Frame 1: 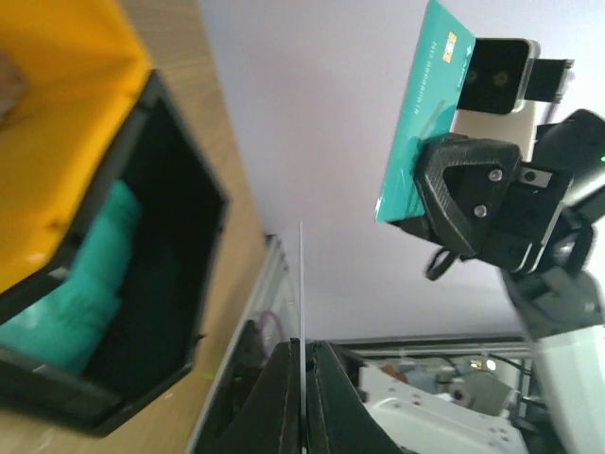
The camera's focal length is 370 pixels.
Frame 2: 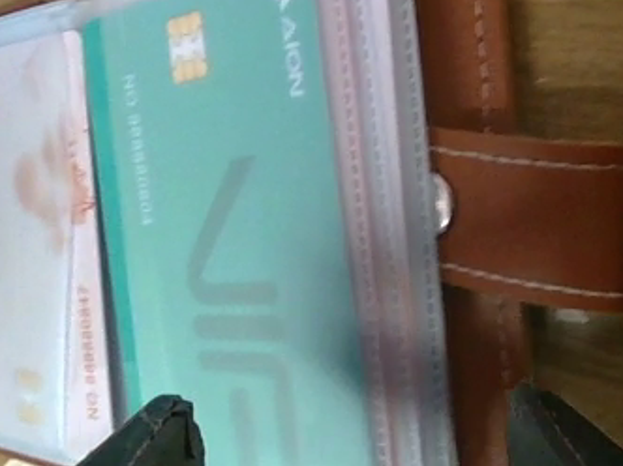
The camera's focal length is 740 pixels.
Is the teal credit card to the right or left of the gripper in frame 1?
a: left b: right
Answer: b: right
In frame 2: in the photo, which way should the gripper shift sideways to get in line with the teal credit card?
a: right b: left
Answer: b: left
